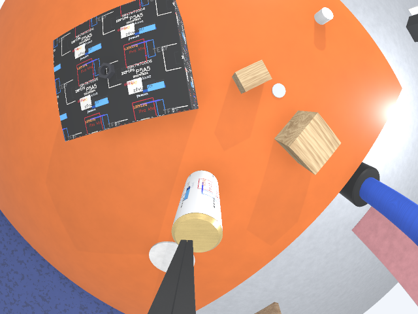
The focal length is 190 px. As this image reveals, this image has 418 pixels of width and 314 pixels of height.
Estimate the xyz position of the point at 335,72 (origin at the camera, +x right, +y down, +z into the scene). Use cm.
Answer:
(22.1, -14.8, 25.4)

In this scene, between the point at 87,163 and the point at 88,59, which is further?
the point at 87,163

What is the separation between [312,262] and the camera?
4.228ft

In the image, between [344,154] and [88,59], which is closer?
[88,59]

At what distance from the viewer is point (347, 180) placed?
0.306 meters

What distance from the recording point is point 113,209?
32.3cm

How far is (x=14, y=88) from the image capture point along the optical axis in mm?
254

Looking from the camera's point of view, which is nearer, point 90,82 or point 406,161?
point 90,82

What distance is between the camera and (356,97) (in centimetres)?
26.3

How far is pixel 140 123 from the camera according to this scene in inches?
11.08

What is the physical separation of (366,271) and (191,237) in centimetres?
264.2

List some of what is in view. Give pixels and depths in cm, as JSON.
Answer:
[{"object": "block", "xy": [308, 140], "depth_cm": 22.4}, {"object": "nut", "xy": [103, 68], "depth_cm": 16.5}, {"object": "cap", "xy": [323, 15], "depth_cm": 20.5}, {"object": "box", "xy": [135, 61], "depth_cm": 16.8}, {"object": "can", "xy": [199, 212], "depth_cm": 17.6}, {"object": "coin", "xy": [278, 90], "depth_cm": 26.5}]

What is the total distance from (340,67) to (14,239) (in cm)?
98.4

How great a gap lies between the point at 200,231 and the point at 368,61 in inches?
16.62

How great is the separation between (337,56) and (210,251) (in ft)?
1.459

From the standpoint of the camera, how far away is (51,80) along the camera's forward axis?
0.843 feet

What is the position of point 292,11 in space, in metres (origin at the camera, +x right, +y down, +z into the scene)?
(0.140, -0.243, 0.229)

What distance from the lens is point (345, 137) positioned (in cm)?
28.3
